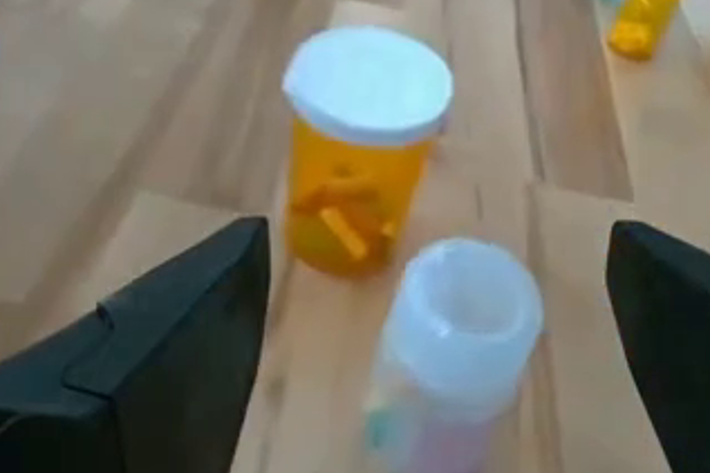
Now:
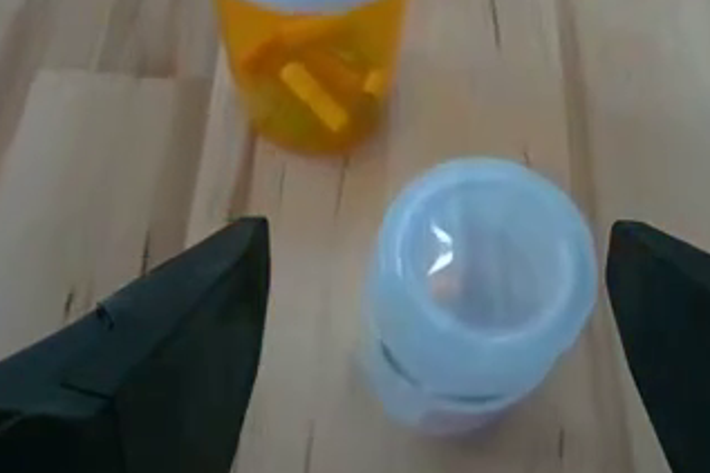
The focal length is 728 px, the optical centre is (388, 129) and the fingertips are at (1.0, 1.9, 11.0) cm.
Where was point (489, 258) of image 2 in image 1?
[473, 294]
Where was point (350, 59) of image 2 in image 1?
[373, 210]
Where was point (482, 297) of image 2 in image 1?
[470, 313]
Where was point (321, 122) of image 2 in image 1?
[347, 250]
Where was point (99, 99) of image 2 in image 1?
[180, 219]
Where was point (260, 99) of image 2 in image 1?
[303, 231]
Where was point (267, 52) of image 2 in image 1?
[313, 199]
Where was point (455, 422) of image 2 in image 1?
[442, 461]
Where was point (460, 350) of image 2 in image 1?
[455, 349]
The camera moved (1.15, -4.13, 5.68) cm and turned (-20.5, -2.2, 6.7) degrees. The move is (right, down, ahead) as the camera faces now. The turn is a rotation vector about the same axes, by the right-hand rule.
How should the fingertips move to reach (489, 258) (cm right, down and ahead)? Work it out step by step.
Same point in image 1: (473, 294)
Lens distortion: small
With the camera's turn undone = (473, 294) rotated by (20.5, 2.2, -6.7) degrees = (504, 18)
Parallax in y = 18 - 258 = -240 px
Pixels from centre = 18 - 129 = -111 px
Depth = (focal length * move down - pixels from centre * move ahead) / parallax = (728 * (-4.13) - (-111) * 5.68) / (-240) = (-3006.64 - (-630.48)) / (-240) = -2376.16 / (-240) = 9.9 cm
Right of the camera = (x - centre x) * depth / focal length = (489 - 388) * 9.9 / 728 = 1.4 cm
Down from the camera = (y - centre y) * depth / focal length = (258 - 129) * 9.9 / 728 = 1.8 cm
From the fingertips = (right, down, depth) - fingertips = (1.4, 1.8, 9.9) - (1.0, 1.9, 11.0) = (0.4, -0.1, -1.1) cm
If I closed now, would that point be between the fingertips? yes
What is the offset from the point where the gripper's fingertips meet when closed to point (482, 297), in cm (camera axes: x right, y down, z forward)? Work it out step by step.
Same point in image 1: (470, 313)
Lens distortion: small
With the camera's turn undone = (470, 313) rotated by (20.5, 2.2, -6.7) degrees = (502, 37)
Parallax in y = 37 - 297 = -260 px
Pixels from centre = 37 - 129 = -92 px
Depth = (focal length * move down - pixels from centre * move ahead) / parallax = (728 * (-4.13) - (-92) * 5.68) / (-260) = (-3006.64 - (-522.56)) / (-260) = -2484.08 / (-260) = 9.6 cm
Right of the camera = (x - centre x) * depth / focal length = (482 - 388) * 9.6 / 728 = 1.2 cm
Down from the camera = (y - centre y) * depth / focal length = (297 - 129) * 9.6 / 728 = 2.2 cm
From the fingertips = (right, down, depth) - fingertips = (1.2, 2.2, 9.6) - (1.0, 1.9, 11.0) = (0.2, 0.3, -1.4) cm
If I closed now, would that point be between the fingertips? yes
